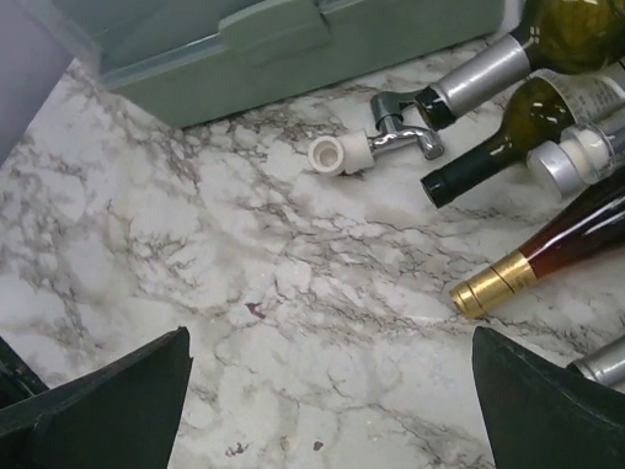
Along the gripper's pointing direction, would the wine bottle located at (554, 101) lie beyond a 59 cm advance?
No
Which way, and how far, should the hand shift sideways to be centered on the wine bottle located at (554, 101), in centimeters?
Right: 16 cm
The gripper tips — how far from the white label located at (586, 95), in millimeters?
304 mm
